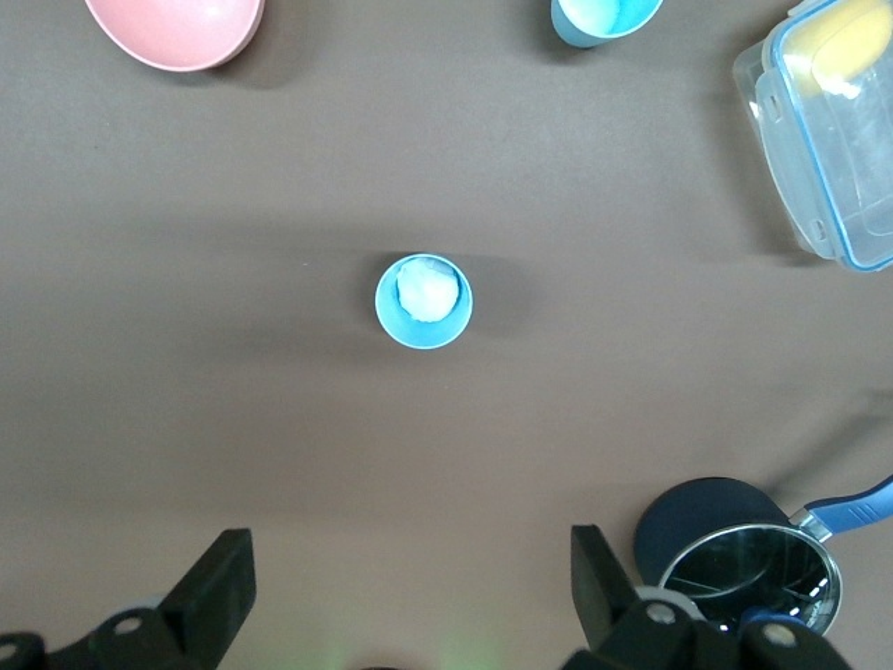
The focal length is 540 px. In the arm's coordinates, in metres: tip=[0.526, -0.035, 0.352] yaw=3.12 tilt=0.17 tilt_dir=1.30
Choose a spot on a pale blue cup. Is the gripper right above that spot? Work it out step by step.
Pale blue cup: pixel (413, 334)
Going straight down, the gripper lands at: (450, 296)
Gap right in the picture ~ -0.032 m
Gap up in the picture ~ -0.030 m
Picture right, in the arm's axes = (cos(yaw), sin(yaw)) = (cos(3.12), sin(3.12)) = (-1.000, 0.022)
Picture up, in the arm's axes = (-sin(yaw), cos(yaw)) = (-0.022, -1.000)
Move = gap right * picture right + gap up * picture up = -0.032 * (-1.000, 0.022) + (-0.030) * (-0.022, -1.000) = (0.033, 0.029) m
Target = tip + move = (0.526, -0.035) + (0.033, 0.029) = (0.559, -0.006) m
Distance to move = sqrt(0.033**2 + 0.029**2) = 0.044 m
Lined up (within 0.02 m)? 0.044 >= 0.02, so no
